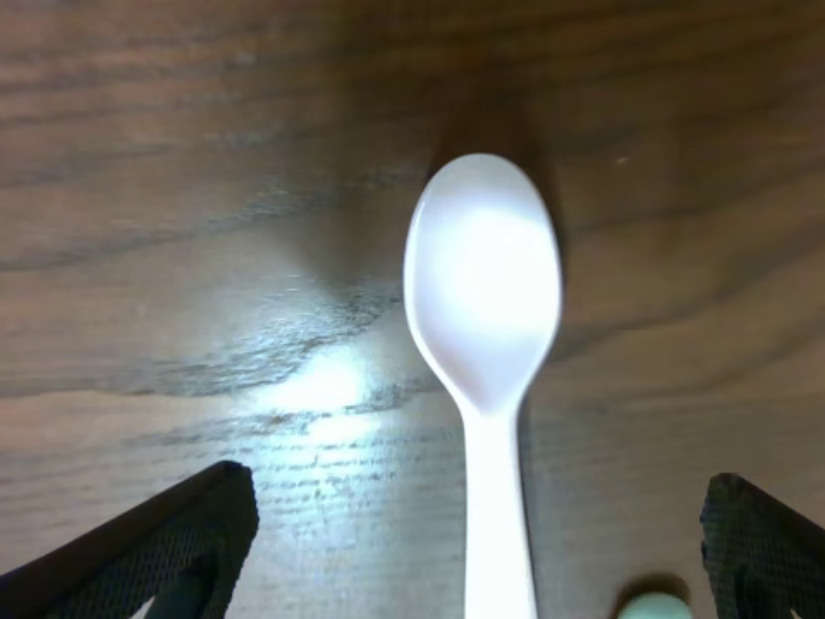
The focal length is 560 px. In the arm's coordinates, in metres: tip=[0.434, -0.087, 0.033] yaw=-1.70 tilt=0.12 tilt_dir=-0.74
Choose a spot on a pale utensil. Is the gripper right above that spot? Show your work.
Pale utensil: pixel (482, 258)
Going straight down, the gripper lands at: (463, 411)
Error right in the image ~ 0.003 m
Error up in the image ~ 0.037 m
Image right, in the arm's axes = (cos(yaw), sin(yaw)) = (cos(-1.70), sin(-1.70)) = (-0.129, -0.992)
Image up, in the arm's axes = (-sin(yaw), cos(yaw)) = (0.992, -0.129)
Move = error right * image right + error up * image up = 0.003 * (-0.129, -0.992) + 0.037 * (0.992, -0.129) = (0.036, -0.008) m
New position = tip + move = (0.434, -0.087) + (0.036, -0.008) = (0.470, -0.095) m
Distance to move = sqrt(0.036**2 + (-0.008)**2) = 0.037 m
Lined up (within 0.02 m)? 0.037 >= 0.02, so no
